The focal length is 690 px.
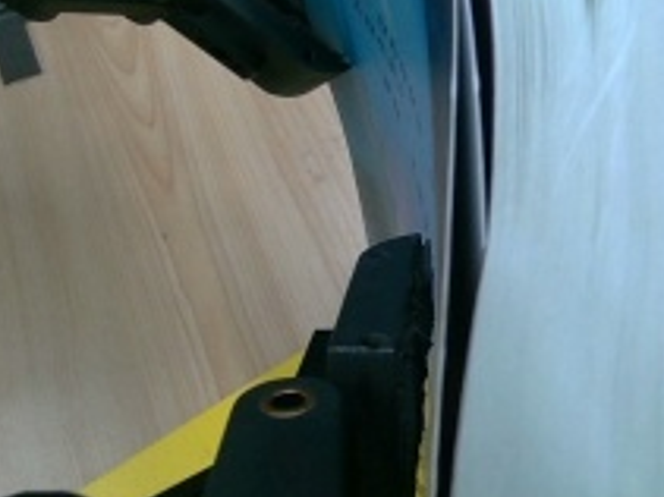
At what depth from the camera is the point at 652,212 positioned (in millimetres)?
69

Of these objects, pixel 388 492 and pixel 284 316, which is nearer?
pixel 388 492

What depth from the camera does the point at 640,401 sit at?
61 mm

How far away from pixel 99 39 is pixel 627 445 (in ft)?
1.336

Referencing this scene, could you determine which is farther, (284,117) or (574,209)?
(284,117)

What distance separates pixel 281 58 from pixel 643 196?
0.118 metres

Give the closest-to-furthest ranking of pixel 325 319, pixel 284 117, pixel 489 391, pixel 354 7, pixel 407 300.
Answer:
pixel 489 391 → pixel 407 300 → pixel 354 7 → pixel 325 319 → pixel 284 117

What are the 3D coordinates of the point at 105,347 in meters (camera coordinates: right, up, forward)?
(-0.101, -0.045, 0.334)

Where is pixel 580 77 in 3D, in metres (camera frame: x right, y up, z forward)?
(0.029, 0.020, 0.076)

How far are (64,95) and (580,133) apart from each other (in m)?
0.371

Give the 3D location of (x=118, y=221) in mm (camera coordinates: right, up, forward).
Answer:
(-103, 13, 361)

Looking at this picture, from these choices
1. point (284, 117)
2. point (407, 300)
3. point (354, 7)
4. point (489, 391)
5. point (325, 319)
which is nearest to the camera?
point (489, 391)

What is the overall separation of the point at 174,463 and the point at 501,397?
0.245m

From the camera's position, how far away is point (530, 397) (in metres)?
0.064

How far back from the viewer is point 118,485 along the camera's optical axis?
0.941 ft

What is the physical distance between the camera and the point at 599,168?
0.073 m

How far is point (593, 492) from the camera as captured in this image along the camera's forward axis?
0.059 meters

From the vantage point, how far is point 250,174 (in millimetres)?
363

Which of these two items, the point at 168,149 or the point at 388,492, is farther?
the point at 168,149

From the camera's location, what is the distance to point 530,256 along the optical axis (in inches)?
2.78

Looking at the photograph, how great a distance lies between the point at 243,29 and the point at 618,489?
13.9cm

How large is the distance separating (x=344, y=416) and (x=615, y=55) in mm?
51

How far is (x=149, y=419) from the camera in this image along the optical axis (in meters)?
0.317
